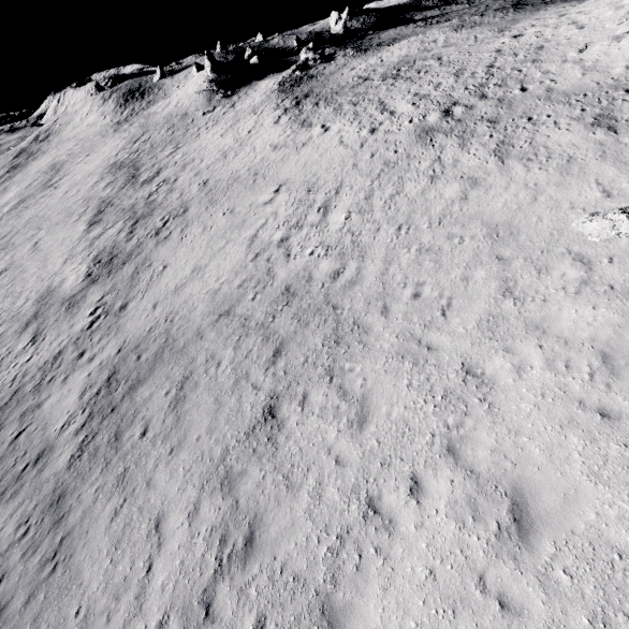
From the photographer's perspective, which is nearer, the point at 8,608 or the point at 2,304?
the point at 8,608

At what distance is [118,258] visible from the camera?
2228cm

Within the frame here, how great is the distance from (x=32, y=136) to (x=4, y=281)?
71369mm

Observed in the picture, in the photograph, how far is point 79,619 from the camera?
323 inches

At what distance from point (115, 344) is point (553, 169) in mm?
20025

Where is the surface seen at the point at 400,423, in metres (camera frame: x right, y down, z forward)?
(2.24, 2.82, 8.95)

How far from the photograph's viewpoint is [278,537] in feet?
26.6

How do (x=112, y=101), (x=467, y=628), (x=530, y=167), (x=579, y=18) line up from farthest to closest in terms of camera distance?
(x=112, y=101) > (x=579, y=18) > (x=530, y=167) > (x=467, y=628)

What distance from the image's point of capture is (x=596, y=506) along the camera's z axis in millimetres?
6176

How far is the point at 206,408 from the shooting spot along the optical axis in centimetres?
1175

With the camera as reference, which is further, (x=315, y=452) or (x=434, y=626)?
(x=315, y=452)

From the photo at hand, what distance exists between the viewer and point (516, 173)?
551 inches

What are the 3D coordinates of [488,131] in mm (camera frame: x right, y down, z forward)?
(8662, -9095, 16870)

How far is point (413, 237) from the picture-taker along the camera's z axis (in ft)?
45.8

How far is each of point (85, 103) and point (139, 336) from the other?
86.0 metres

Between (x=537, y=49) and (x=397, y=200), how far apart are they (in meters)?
15.5

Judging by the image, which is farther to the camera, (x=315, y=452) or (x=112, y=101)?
(x=112, y=101)

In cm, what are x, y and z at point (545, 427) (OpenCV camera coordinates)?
(498, 243, 742)

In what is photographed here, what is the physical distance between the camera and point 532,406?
7.85 m

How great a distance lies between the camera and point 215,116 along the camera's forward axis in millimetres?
41278

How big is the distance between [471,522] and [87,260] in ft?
86.3

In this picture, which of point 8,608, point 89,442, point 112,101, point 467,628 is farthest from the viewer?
point 112,101

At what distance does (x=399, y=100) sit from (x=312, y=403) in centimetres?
2343
